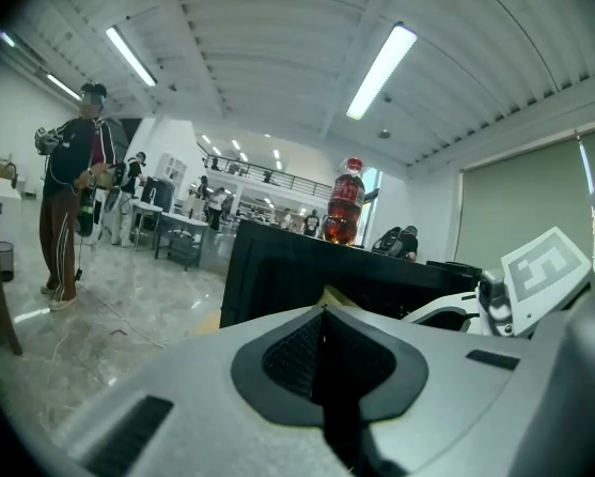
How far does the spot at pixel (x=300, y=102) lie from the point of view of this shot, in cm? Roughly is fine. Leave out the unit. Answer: 188
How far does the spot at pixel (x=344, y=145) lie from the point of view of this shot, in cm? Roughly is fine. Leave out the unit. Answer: 250
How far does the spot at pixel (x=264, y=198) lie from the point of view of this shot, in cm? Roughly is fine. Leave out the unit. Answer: 446
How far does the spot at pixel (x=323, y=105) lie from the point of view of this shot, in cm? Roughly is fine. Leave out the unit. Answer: 182
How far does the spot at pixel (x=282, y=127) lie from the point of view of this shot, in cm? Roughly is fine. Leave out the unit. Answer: 249
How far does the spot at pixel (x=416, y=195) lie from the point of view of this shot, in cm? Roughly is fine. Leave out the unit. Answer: 236
